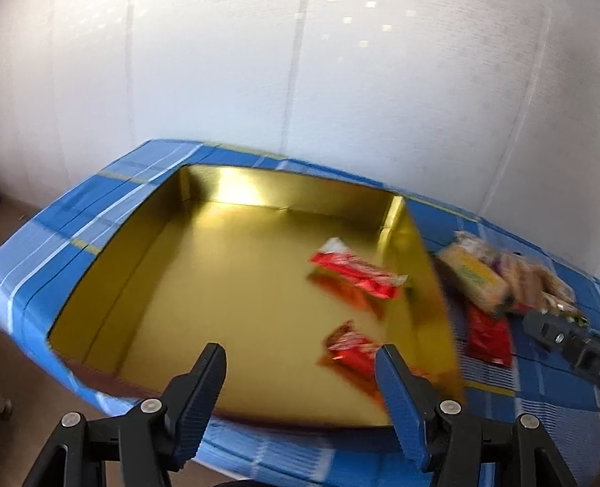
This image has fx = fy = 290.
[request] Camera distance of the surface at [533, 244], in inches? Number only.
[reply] 16.7
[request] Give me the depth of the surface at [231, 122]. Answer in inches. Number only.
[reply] 20.6
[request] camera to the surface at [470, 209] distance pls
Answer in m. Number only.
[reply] 0.482
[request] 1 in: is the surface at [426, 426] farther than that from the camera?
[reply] Yes
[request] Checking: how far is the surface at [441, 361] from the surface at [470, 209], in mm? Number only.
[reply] 404
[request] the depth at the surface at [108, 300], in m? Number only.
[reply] 0.208
